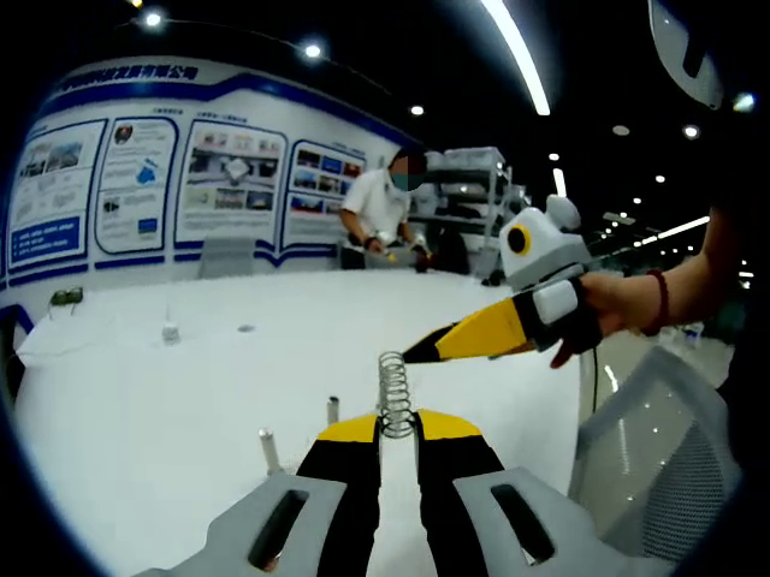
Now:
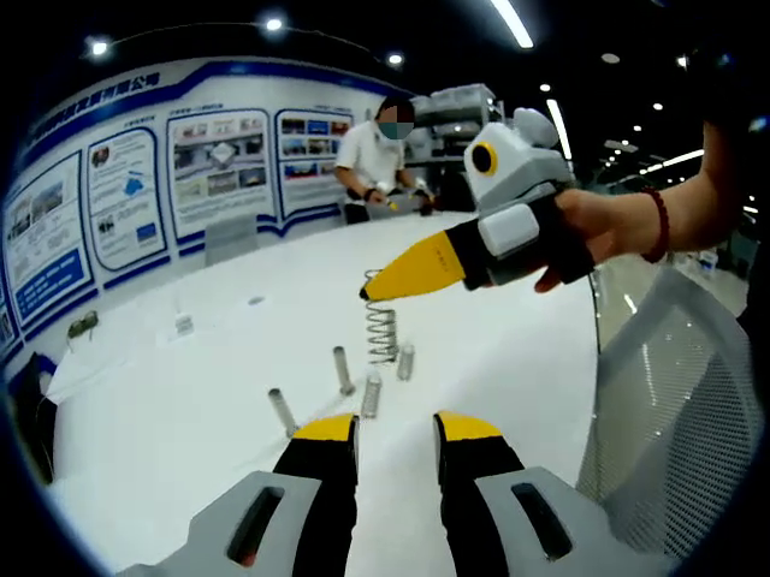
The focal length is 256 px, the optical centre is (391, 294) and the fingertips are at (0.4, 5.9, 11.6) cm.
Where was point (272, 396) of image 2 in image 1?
[263, 439]
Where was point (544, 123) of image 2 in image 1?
[572, 211]
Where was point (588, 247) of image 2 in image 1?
[600, 322]
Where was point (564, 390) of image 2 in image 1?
[544, 457]
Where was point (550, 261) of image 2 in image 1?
[566, 334]
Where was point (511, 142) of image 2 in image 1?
[546, 228]
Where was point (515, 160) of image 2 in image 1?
[548, 244]
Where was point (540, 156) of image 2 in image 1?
[569, 242]
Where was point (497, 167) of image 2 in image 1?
[530, 249]
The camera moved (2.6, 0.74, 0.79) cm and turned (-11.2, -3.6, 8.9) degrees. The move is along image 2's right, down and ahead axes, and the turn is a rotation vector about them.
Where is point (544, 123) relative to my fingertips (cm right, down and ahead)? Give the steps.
Same point in image 1: (572, 211)
Lens distortion: too large to triangulate
Depth by eye: about 13.5 cm
Right of the camera: about 11.6 cm
Down from the camera: about -13.1 cm
Offset = (right, down, depth) - fingertips = (11.6, -13.1, 13.5) - (0.4, 5.9, 11.6) = (11.2, -19.0, 1.9) cm
Between the fingers? no
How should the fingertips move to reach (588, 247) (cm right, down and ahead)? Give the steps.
Same point in image 1: (600, 322)
Lens distortion: too large to triangulate
Depth by eye: about 15.6 cm
Right of the camera: about 15.7 cm
Down from the camera: about -3.8 cm
Offset = (right, down, depth) - fingertips = (15.7, -3.8, 15.6) - (0.4, 5.9, 11.6) = (15.3, -9.7, 4.0) cm
Between the fingers? no
